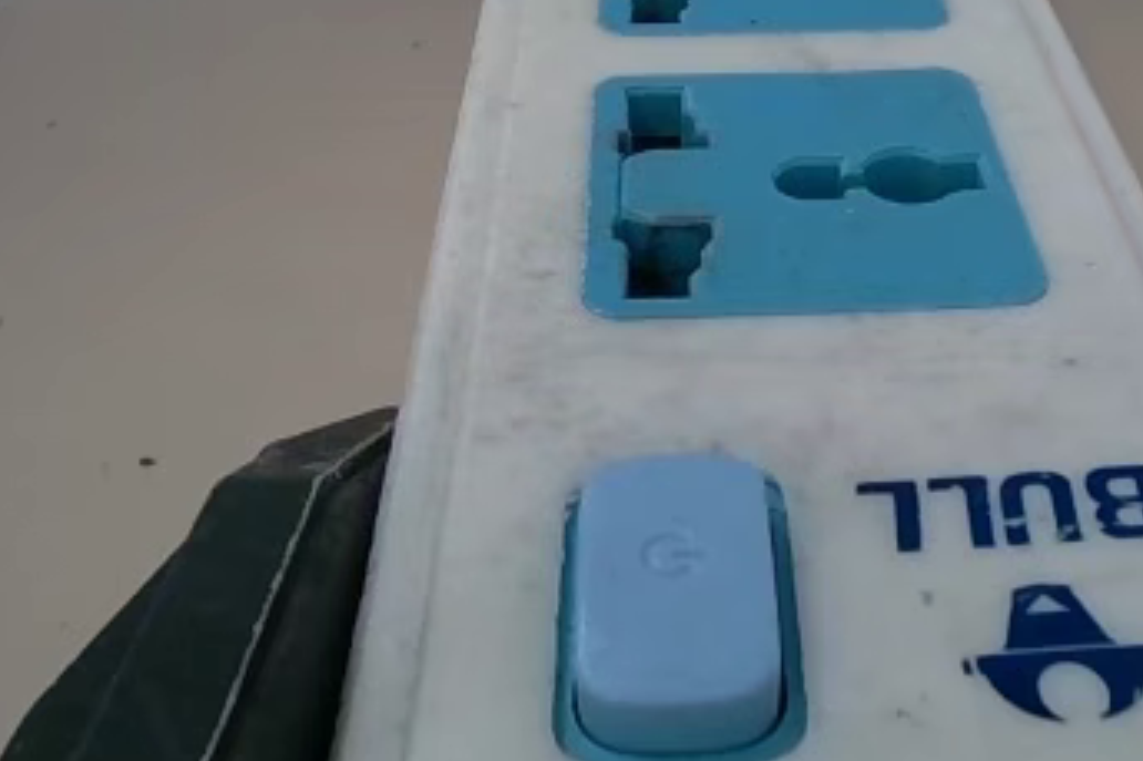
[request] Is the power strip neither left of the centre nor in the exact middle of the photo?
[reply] yes
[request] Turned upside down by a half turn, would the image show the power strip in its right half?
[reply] no
